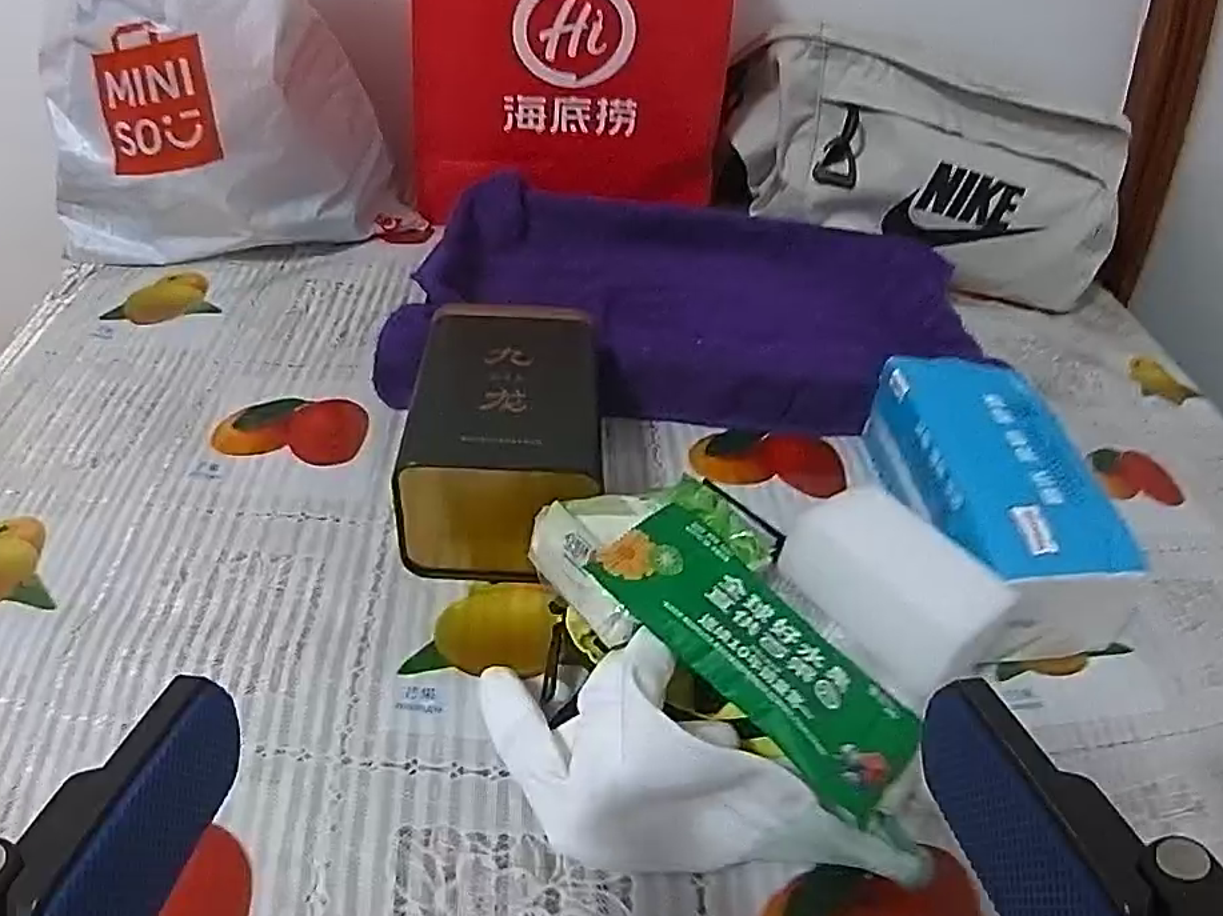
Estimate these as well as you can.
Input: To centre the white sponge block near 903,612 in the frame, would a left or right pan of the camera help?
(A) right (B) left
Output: A
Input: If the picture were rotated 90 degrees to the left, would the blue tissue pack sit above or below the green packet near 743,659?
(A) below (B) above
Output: B
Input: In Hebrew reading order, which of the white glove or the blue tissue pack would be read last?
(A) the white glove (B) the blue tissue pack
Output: A
